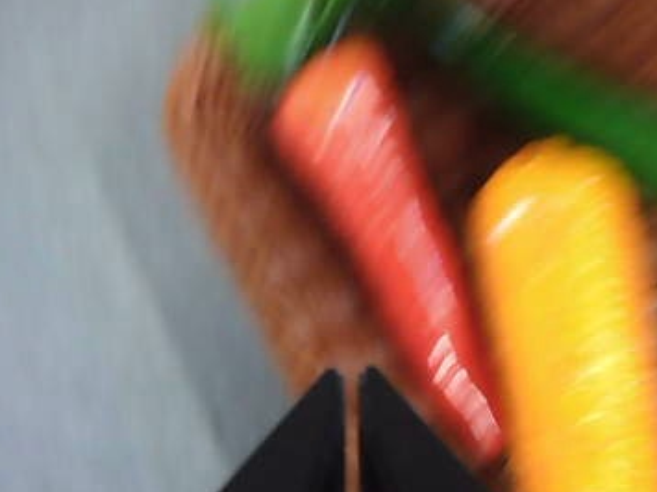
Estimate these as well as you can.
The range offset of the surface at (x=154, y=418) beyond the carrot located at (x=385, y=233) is 80 mm.
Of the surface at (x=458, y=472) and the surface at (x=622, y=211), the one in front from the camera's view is the surface at (x=458, y=472).
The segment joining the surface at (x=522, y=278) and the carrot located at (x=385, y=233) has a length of 48 mm.
